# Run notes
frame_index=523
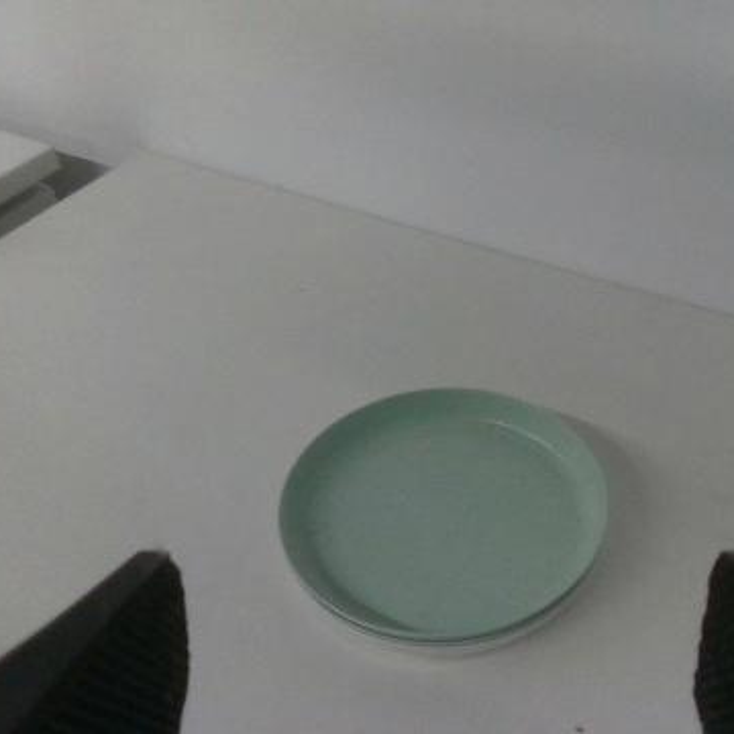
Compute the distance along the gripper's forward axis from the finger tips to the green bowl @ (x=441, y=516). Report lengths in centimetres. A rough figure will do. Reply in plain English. Roughly 38 cm ahead of the tips.
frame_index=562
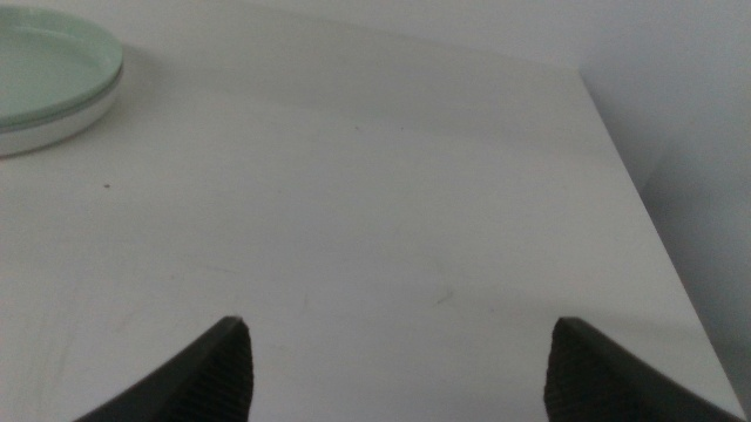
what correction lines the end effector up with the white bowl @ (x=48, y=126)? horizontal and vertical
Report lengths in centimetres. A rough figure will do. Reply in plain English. Needs 22 cm to the left and 1 cm up to point at the white bowl @ (x=48, y=126).
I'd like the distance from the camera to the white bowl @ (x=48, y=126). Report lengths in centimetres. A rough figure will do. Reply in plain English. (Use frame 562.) Estimated at 35 cm.
